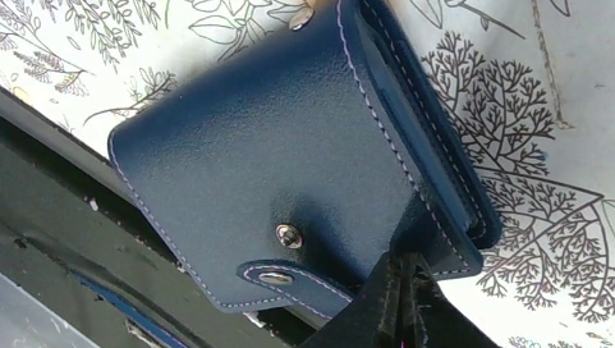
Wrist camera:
Which one's nearer, the spot at (578, 122) or the spot at (23, 120)?
[A] the spot at (23, 120)
[B] the spot at (578, 122)
Answer: [B]
Distance of the spot at (307, 28) from the lens?
[A] 127 millimeters
[B] 241 millimeters
Answer: [A]
Looking at this photo, would you say the spot at (228, 87) is nearer to the camera than the spot at (533, 55)?
[A] Yes
[B] No
Answer: [B]
